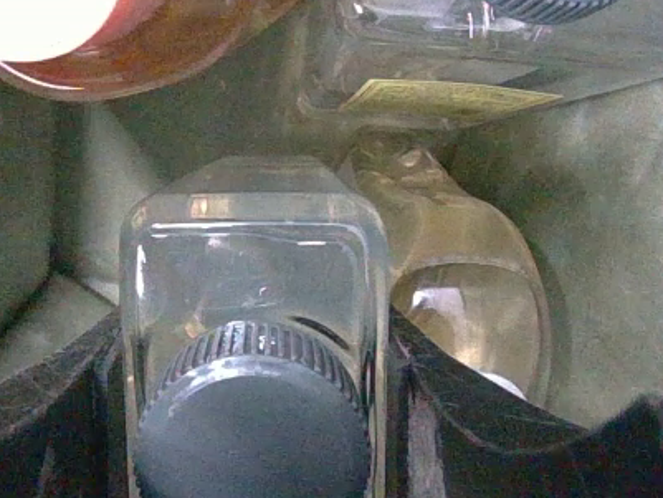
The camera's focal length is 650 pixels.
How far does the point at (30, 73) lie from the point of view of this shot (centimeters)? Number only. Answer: 11.9
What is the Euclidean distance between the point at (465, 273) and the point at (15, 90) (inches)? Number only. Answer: 6.6
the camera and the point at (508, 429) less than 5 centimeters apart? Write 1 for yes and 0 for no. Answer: 0
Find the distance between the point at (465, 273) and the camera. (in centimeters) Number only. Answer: 16.5
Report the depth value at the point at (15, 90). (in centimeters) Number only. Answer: 22.1
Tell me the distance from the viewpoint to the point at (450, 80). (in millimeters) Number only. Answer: 160
